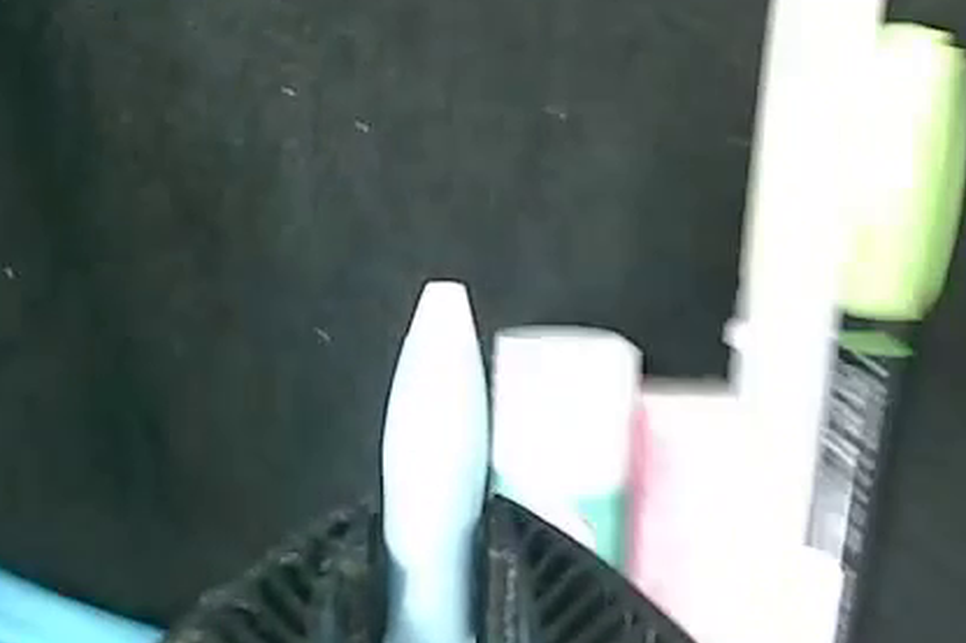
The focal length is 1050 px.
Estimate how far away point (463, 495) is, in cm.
13.2
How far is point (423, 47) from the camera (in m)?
0.16
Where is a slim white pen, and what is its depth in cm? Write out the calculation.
Position in the image: (435, 451)
Endpoints: (388, 621), (474, 624)
Size in pixels = √((474 - 388)² + (624 - 621)²) = 86 px
True size ≈ 1.1 cm
Depth = focal length · true size / size in pixels = 1050 · 1.1 / 86 = 13.4 cm
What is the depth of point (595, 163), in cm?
16.2
